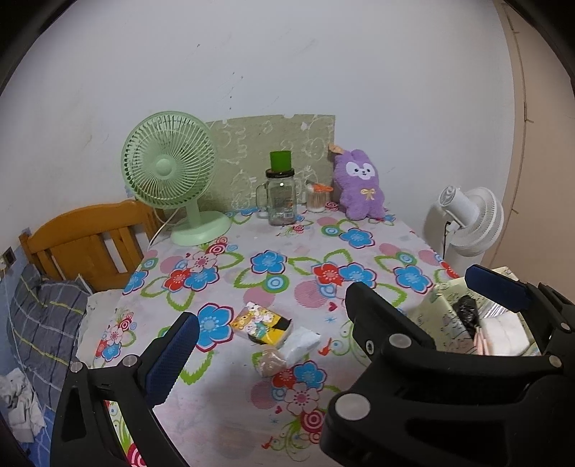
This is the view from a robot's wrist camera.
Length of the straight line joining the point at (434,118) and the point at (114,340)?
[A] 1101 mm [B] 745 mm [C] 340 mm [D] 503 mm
[A]
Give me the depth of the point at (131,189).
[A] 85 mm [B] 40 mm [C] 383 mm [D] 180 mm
[C]
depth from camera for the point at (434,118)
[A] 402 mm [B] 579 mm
[B]
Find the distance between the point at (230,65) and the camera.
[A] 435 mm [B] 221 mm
[A]
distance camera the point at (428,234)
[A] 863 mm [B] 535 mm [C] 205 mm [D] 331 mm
[A]
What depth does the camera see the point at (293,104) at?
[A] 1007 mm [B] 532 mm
[B]
